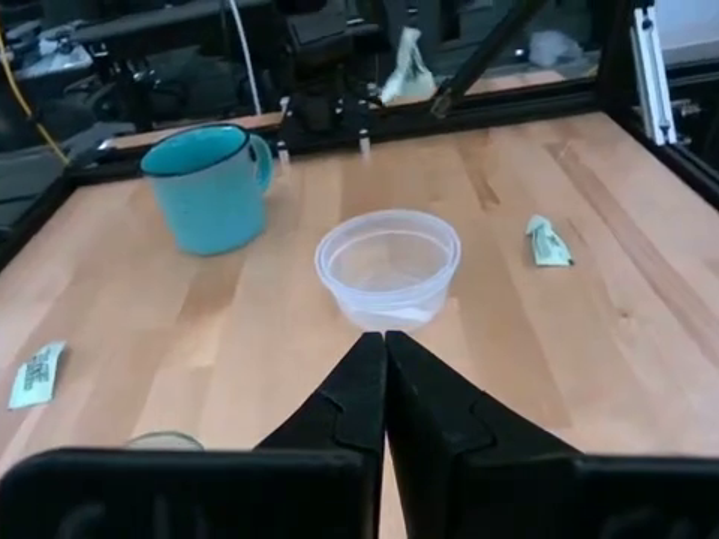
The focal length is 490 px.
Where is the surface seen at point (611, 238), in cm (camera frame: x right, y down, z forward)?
(21.2, -2.6, 42.4)

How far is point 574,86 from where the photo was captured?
65.2 cm

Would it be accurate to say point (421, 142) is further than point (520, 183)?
Yes

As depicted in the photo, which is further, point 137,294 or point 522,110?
point 522,110

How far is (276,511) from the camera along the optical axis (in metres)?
0.036

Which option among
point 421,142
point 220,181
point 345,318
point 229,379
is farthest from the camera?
point 421,142

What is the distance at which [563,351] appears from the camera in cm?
33.7

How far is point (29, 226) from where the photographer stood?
56.2cm

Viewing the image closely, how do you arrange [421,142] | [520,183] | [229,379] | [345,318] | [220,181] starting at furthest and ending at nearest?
1. [421,142]
2. [520,183]
3. [220,181]
4. [345,318]
5. [229,379]

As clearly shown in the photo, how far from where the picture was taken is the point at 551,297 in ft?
1.239

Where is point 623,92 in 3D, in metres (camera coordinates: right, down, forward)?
(0.314, -0.212, 0.599)

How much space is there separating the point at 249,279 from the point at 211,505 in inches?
16.49

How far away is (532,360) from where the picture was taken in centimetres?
33.4

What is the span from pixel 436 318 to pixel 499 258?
0.090 m

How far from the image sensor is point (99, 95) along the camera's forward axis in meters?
2.827

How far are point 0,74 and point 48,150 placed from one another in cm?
161.5

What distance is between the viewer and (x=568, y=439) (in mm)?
287

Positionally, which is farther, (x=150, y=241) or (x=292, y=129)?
(x=292, y=129)

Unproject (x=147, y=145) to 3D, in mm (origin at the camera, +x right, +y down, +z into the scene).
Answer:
(-316, -184, 700)

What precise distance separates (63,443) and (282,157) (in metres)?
0.421

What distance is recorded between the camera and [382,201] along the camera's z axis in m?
0.520

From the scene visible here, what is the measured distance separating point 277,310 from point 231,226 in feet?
0.375

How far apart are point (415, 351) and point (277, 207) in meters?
0.465
